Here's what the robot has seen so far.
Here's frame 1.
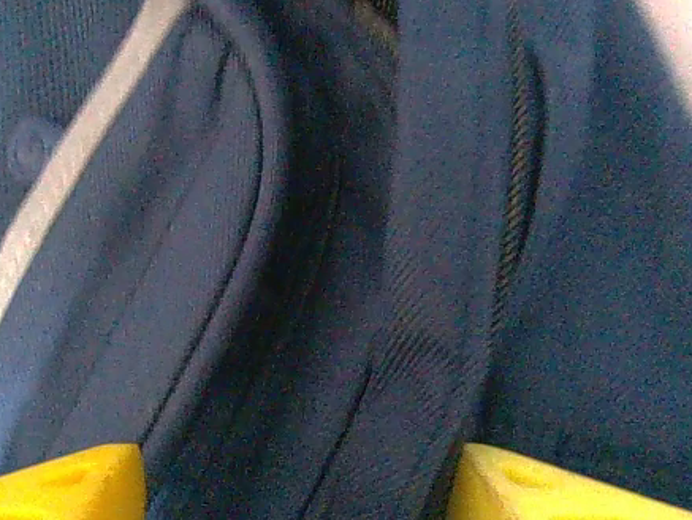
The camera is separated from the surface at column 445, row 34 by 9 cm.
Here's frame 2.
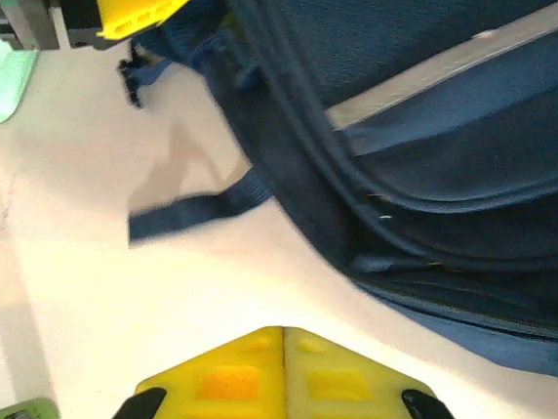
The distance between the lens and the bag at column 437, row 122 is 14 cm.
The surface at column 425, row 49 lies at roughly 15 cm from the camera.
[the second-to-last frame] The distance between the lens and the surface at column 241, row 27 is 11 cm.
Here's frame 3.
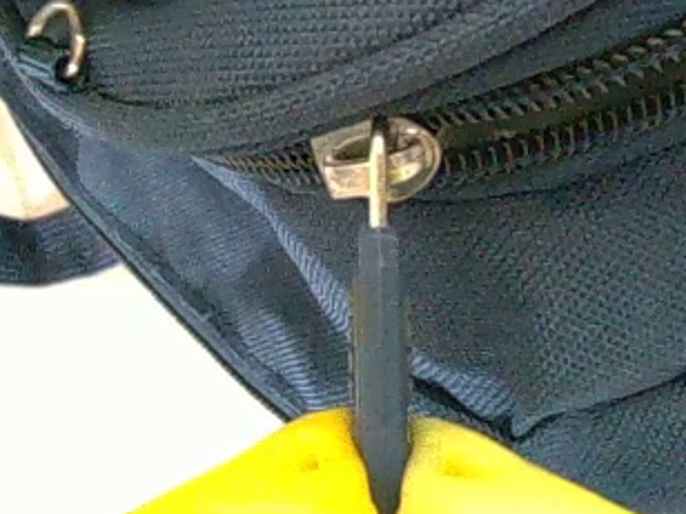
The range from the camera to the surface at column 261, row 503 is 8 cm.
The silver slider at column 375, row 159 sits 11 cm from the camera.
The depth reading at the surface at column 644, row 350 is 13 cm.
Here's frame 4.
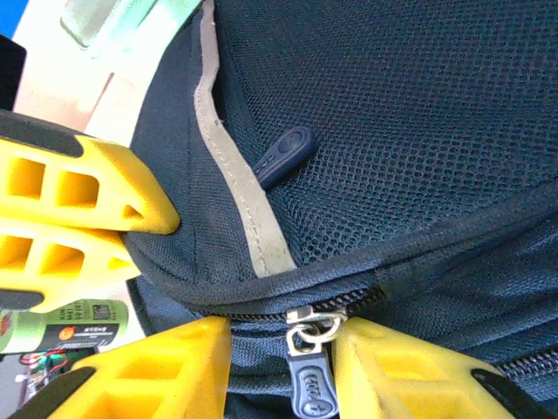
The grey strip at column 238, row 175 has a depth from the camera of 10 cm.
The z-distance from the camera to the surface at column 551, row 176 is 7 cm.
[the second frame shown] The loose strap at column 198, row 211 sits 28 cm from the camera.
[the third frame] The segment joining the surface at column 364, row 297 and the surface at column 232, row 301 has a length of 10 cm.
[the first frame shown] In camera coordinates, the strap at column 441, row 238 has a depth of 9 cm.
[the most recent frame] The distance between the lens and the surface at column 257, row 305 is 8 cm.
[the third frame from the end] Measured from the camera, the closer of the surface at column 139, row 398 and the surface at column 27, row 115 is the surface at column 139, row 398.
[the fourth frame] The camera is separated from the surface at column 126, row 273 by 11 cm.
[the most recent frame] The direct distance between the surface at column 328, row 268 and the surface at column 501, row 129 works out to 5 cm.
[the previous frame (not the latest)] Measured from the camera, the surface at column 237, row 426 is 24 cm away.
